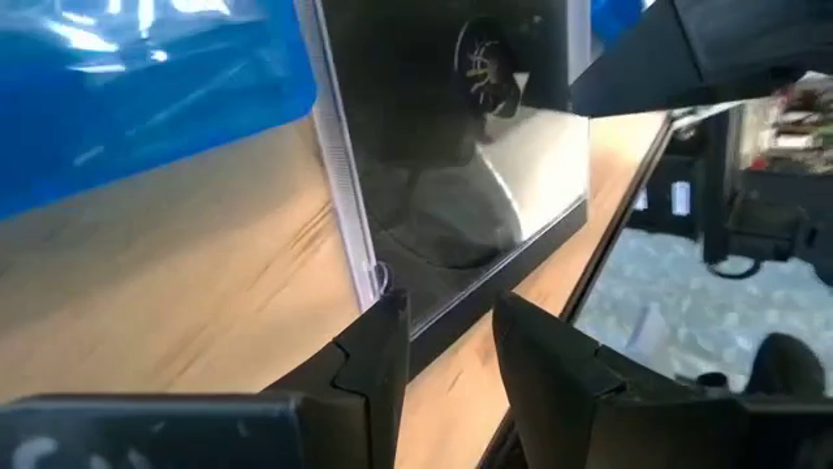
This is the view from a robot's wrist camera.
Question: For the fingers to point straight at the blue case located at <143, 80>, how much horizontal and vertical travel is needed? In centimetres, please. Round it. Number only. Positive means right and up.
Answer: (-6, 6)

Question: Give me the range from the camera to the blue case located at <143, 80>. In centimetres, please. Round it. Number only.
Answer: 7

